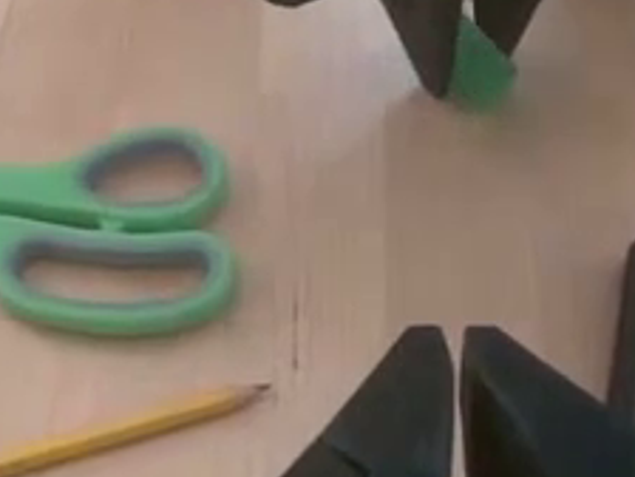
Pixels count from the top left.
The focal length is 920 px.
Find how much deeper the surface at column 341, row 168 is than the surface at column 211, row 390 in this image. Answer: Approximately 4.9 cm.
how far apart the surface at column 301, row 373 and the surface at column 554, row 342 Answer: Approximately 7.5 cm.
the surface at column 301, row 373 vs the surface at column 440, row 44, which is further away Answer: The surface at column 440, row 44 is further away.
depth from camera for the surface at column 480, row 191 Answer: Estimated at 30.4 cm.
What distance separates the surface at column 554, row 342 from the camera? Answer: It's about 27.2 cm away.
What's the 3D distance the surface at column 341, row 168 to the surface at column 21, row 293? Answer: Estimated: 10.8 cm.
